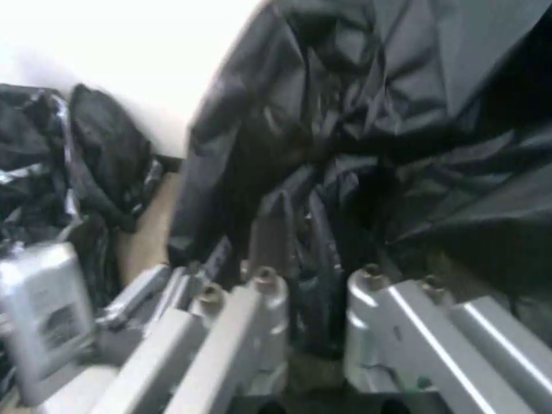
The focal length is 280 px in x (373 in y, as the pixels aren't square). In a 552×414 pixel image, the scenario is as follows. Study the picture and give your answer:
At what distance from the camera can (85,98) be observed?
533mm

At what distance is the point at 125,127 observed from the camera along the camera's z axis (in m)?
0.574

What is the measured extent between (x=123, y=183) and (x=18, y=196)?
167 millimetres

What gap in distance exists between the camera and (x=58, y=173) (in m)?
0.532

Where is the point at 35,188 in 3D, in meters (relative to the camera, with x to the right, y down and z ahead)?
(-0.444, -0.026, 0.511)

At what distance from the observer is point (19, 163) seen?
502mm

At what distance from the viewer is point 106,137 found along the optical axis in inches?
21.17

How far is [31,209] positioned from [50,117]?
0.141m

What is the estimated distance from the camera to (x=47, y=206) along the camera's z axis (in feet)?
1.701

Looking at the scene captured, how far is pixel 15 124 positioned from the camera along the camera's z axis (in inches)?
20.49

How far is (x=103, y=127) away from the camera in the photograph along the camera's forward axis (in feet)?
1.762

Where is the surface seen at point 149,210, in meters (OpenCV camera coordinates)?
(-0.288, 0.005, 0.631)

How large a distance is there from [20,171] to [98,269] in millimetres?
185

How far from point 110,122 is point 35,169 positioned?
144 mm

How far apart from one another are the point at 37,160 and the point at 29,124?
0.060 metres

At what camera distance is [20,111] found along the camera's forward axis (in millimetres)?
533

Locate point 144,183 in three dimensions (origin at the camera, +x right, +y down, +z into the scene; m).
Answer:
(-0.289, -0.038, 0.612)
